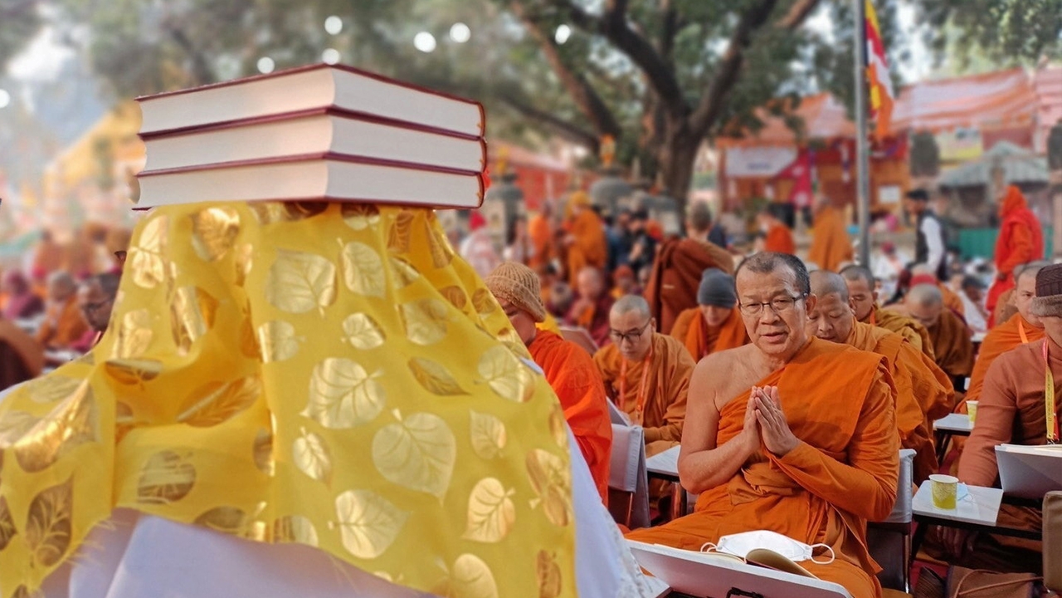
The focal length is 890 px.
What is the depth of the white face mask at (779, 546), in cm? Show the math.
Edge pixels: (702, 545), (836, 555)
True span ≈ 32.4 cm
Span in the image = √((836 - 702)² + (555 - 545)²) = 134 px
Depth = focal length × true span / span in the image = 890 × 32.4 / 134 = 215.2 cm
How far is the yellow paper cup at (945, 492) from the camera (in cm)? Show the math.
Edge pixels: (944, 474), (944, 509)
True span ≈ 10.3 cm
Span in the image = 509 - 474 = 35 px
Depth = focal length × true span / span in the image = 890 × 10.3 / 35 = 261.9 cm
